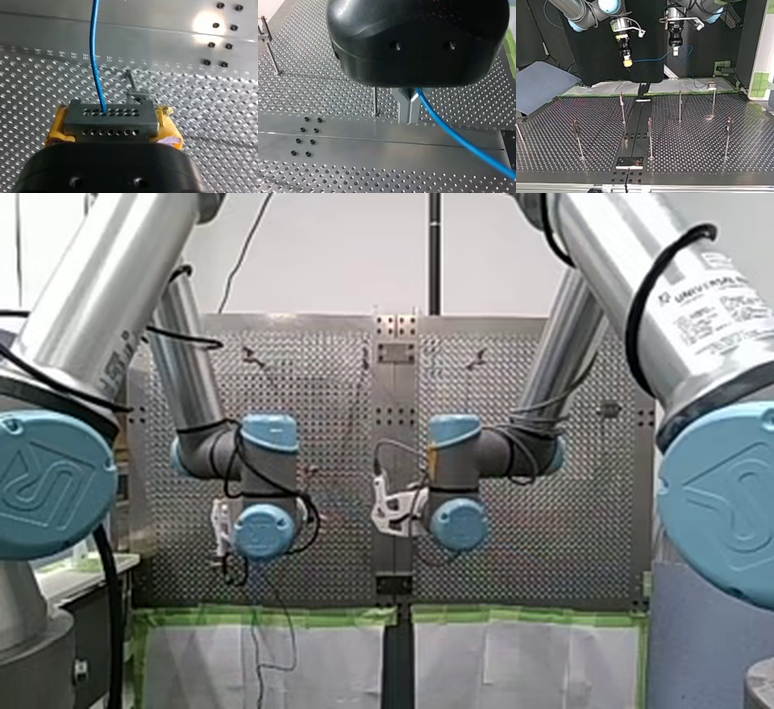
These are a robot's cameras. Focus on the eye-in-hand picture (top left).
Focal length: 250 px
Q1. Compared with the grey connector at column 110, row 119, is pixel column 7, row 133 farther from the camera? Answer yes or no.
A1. Yes

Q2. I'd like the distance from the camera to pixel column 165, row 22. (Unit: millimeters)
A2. 419

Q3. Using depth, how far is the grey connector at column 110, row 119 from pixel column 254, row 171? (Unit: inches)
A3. 20.4

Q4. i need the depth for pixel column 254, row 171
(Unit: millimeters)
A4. 539

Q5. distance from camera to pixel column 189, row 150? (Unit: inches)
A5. 20.1

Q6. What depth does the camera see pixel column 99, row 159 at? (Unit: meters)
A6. 0.080

